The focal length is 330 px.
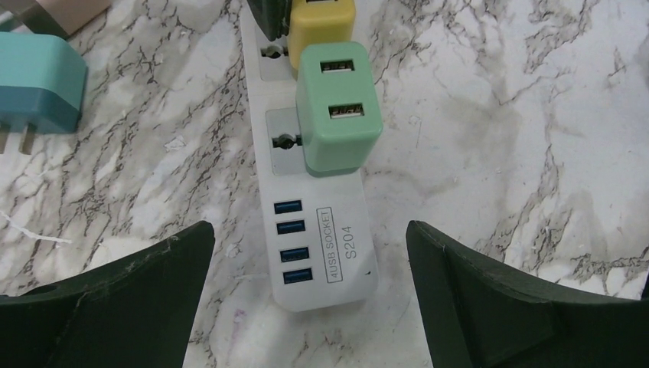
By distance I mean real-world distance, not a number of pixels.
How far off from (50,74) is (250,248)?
0.132 m

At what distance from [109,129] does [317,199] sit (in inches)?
5.03

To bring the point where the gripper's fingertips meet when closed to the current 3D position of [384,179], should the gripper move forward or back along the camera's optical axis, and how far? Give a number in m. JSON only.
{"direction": "forward", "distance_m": 0.044}

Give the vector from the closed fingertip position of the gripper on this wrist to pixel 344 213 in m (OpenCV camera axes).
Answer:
(0.015, -0.007, 0.005)

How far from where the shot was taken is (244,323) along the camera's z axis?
16.8cm

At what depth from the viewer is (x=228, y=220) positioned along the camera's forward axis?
7.07 inches

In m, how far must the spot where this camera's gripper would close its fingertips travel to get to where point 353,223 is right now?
0.020

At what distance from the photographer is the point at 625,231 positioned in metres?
0.199

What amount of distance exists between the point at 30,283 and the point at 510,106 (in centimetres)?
28.8

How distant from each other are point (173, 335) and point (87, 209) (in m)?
0.108

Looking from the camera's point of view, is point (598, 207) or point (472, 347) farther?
point (598, 207)

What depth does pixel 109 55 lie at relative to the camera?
0.195m

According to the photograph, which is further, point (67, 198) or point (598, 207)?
point (598, 207)

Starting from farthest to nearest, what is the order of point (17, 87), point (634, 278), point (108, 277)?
point (634, 278) > point (17, 87) > point (108, 277)

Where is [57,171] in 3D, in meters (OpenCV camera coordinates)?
(-0.146, -0.009, 0.177)

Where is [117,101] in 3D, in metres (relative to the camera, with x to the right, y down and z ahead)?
(-0.121, -0.050, 0.189)

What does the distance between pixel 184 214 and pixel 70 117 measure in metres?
0.080

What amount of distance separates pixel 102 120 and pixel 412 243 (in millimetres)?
181

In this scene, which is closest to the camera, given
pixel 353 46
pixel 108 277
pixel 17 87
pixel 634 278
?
pixel 108 277

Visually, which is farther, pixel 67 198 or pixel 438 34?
pixel 438 34

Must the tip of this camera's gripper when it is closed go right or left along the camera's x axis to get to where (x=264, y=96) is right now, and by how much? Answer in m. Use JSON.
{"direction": "left", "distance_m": 0.024}

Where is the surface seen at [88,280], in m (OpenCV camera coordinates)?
(-0.059, 0.023, 0.081)

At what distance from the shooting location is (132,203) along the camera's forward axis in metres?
0.177

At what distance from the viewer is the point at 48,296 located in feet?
0.220

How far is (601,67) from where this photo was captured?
22.5cm

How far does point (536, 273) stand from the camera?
18.8 cm

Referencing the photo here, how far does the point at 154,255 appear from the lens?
0.099m
